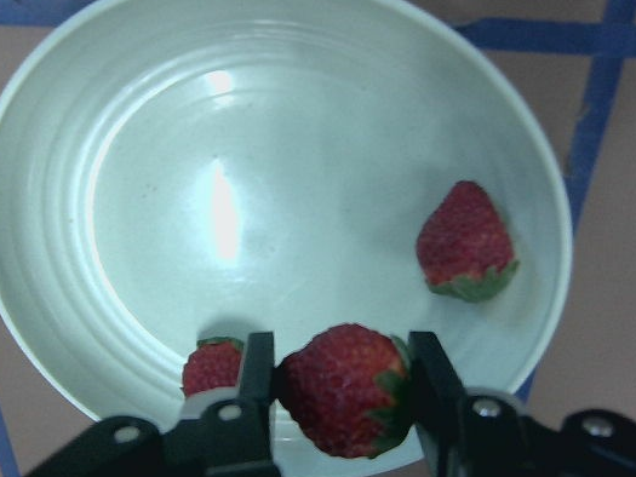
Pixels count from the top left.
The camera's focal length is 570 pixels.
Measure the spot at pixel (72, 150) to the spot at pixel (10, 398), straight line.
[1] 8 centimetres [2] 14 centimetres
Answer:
[2]
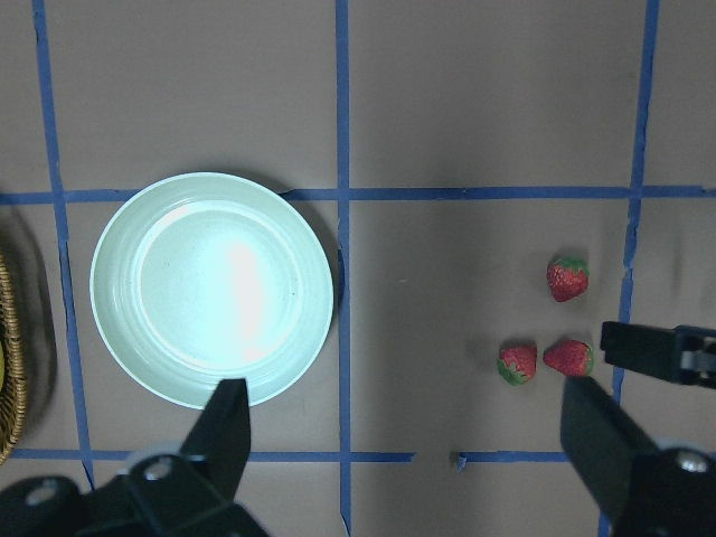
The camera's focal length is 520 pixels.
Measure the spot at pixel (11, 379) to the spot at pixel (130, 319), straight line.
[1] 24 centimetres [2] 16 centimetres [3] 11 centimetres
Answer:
[3]
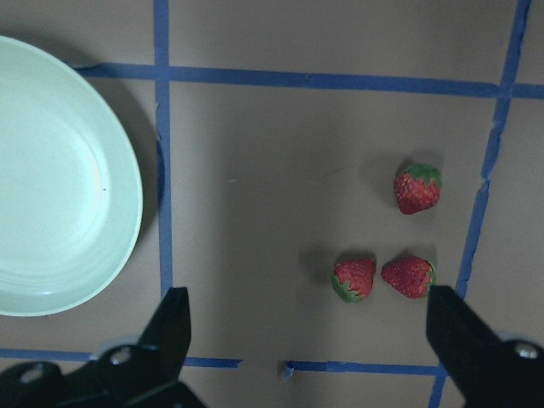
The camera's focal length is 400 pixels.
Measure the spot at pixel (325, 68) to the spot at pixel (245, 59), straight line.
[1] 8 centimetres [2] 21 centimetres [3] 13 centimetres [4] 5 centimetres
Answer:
[4]
